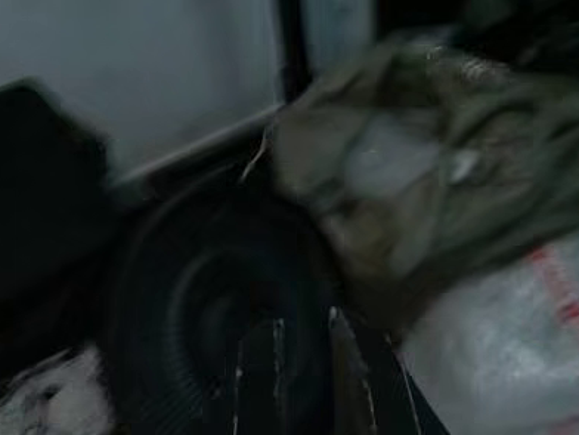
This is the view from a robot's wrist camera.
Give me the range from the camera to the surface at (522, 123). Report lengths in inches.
38.0in
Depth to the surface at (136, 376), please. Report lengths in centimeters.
59.8cm
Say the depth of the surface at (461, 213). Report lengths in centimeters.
86.2cm
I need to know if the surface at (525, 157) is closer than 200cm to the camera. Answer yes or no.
Yes
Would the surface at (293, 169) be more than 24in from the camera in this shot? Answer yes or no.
Yes
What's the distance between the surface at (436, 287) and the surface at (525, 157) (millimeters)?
226mm
